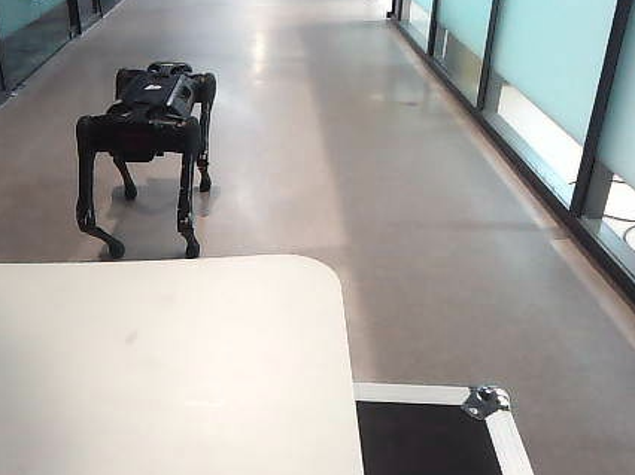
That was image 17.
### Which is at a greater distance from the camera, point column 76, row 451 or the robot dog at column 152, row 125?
the robot dog at column 152, row 125

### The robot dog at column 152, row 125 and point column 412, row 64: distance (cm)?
approx. 270 centimetres

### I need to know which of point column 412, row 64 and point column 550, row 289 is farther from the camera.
point column 412, row 64

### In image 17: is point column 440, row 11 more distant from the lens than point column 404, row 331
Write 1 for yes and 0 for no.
1

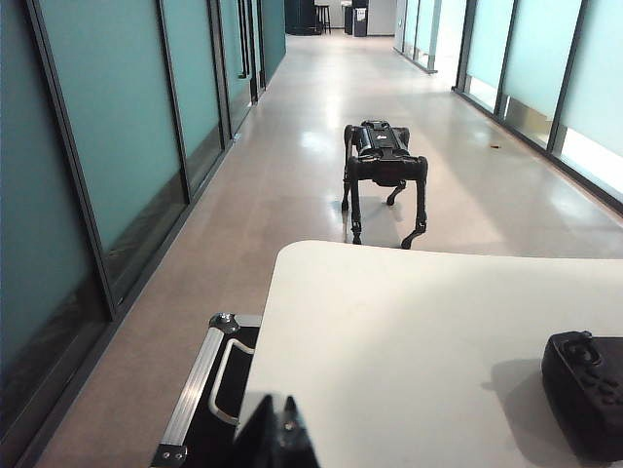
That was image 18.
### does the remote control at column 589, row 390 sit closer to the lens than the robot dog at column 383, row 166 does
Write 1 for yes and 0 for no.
1

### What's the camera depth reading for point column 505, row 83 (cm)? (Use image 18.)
approx. 380 centimetres

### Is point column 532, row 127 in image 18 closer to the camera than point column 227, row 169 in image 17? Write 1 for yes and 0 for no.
0

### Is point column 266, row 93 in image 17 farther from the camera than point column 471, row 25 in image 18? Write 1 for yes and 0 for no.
0

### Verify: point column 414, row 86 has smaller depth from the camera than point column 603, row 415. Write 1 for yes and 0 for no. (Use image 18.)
0

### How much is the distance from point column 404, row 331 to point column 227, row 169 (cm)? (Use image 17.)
approx. 119 centimetres

